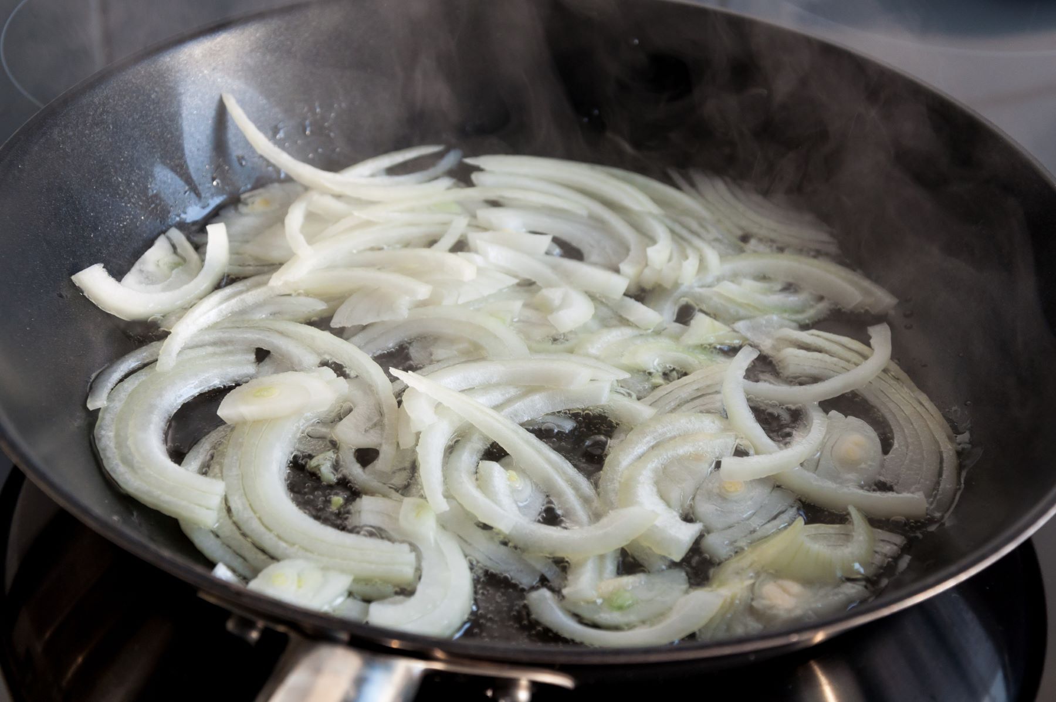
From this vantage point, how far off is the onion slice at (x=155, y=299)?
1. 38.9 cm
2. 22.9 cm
1
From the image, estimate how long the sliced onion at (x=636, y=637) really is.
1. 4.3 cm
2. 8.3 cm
1
